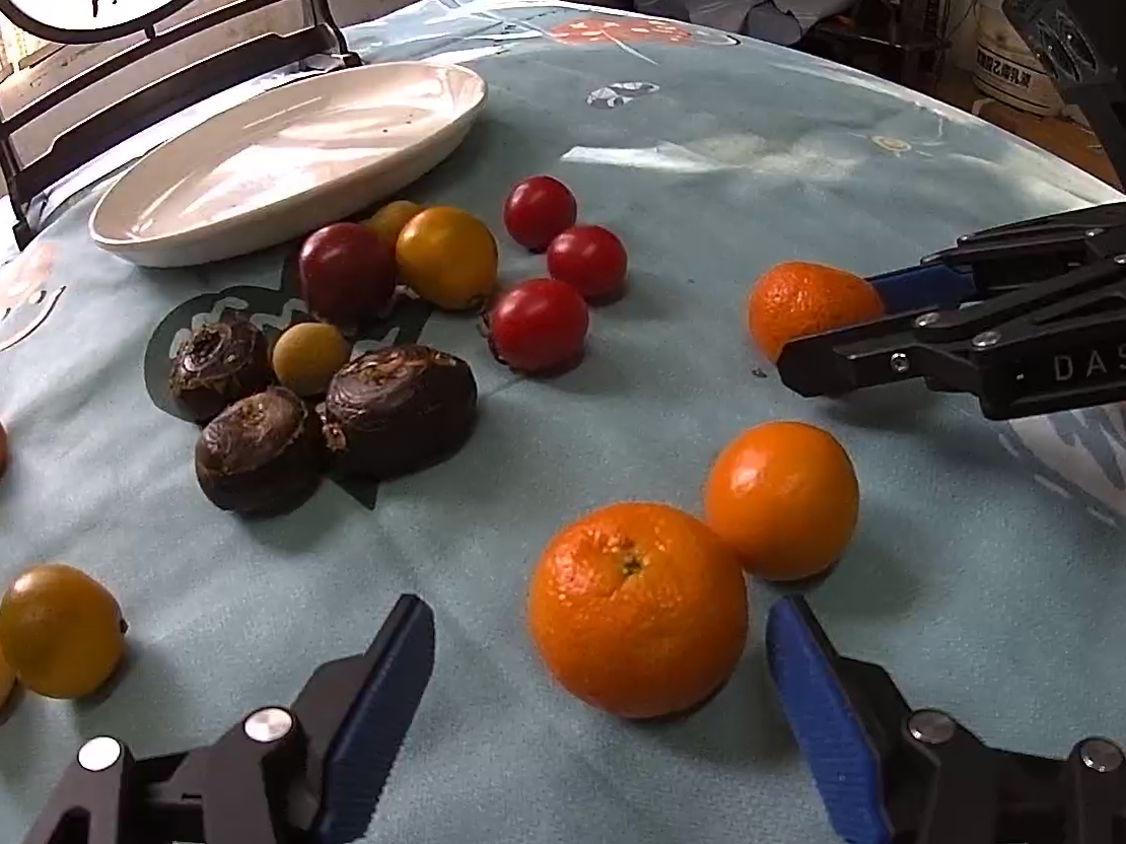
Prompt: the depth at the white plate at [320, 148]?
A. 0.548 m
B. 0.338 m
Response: B.

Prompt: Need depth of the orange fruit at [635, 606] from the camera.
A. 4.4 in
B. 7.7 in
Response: A.

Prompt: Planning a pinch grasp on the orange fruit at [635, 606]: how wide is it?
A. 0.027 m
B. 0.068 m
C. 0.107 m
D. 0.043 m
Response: D.

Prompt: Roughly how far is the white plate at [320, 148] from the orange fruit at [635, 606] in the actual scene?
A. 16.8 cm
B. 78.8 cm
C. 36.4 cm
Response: C.

